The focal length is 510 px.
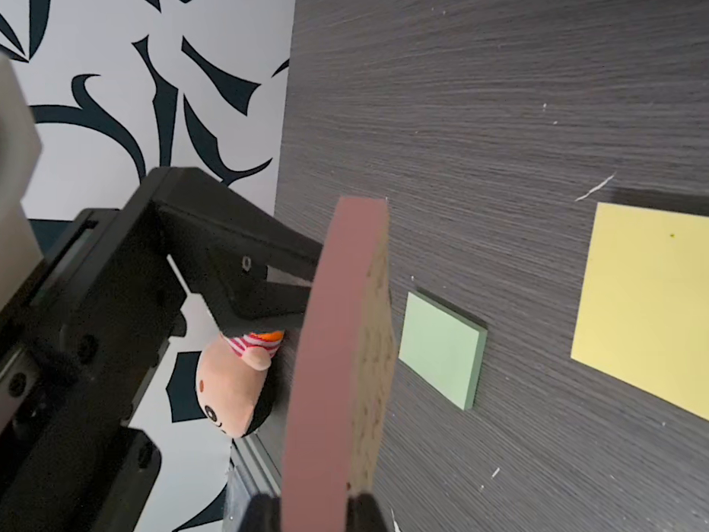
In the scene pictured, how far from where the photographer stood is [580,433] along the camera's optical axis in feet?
0.948

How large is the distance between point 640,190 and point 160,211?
0.225 metres

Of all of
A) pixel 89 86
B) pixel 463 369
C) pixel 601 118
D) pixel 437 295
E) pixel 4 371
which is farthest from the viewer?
pixel 89 86

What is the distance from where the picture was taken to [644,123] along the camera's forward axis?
0.254 metres

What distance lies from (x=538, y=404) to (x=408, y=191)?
18.0cm

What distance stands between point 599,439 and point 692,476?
4.4cm

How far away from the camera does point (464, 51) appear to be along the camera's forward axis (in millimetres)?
359

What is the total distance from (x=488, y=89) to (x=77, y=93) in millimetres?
467

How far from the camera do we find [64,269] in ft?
0.471

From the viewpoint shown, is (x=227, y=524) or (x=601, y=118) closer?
(x=601, y=118)

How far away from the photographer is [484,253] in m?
0.346

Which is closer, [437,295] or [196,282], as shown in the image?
[196,282]

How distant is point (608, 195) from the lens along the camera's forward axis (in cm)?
27.1

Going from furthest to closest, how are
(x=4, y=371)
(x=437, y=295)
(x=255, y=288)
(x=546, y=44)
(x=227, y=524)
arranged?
(x=227, y=524), (x=437, y=295), (x=546, y=44), (x=255, y=288), (x=4, y=371)

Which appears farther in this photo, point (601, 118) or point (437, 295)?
point (437, 295)

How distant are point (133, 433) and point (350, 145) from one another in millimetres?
377

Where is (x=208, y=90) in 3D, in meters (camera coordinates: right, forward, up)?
(-0.189, 0.629, 0.210)

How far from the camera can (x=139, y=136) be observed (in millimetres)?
601

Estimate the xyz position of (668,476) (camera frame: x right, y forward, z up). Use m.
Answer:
(0.142, 0.251, -0.089)

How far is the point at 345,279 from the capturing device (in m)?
0.105

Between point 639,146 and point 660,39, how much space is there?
1.86 inches

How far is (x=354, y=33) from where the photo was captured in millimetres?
488

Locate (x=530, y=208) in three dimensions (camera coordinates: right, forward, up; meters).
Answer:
(0.105, 0.313, 0.034)
